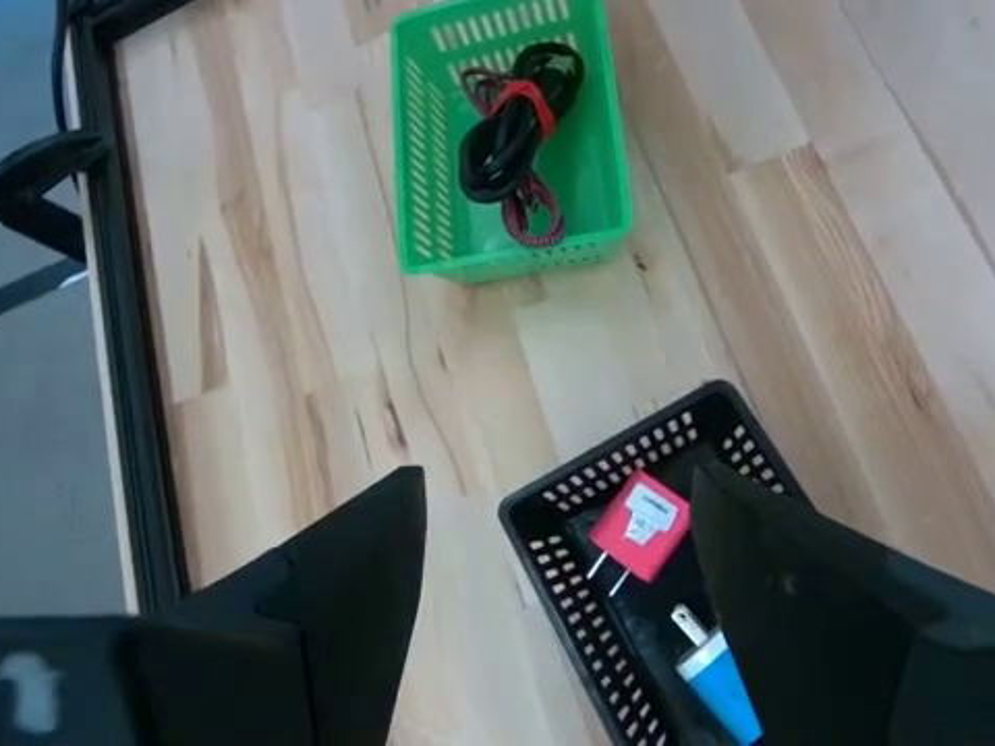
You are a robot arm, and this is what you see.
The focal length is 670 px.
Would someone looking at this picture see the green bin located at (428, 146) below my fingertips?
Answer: No.
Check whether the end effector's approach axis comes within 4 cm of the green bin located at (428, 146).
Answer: No
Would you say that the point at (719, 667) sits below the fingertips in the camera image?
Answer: Yes.
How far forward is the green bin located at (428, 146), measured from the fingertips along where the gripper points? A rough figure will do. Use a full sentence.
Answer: For the fingertips to be even with the green bin located at (428, 146), the arm must advance 30 cm.
